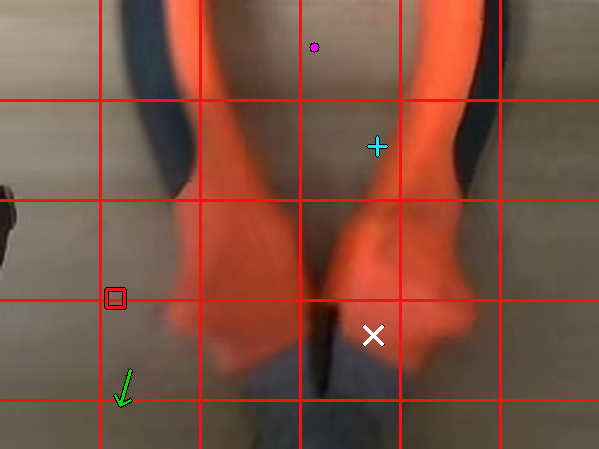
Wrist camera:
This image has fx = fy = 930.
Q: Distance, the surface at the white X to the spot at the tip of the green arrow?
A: about 3.9 cm
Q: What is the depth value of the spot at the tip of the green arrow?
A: about 14.1 cm
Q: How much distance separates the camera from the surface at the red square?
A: about 14.3 cm
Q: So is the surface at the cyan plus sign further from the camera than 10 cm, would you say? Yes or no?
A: yes
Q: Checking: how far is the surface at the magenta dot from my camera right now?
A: about 15.1 cm
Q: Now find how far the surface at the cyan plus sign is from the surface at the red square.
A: about 4.8 cm
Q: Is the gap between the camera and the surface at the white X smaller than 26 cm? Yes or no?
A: yes
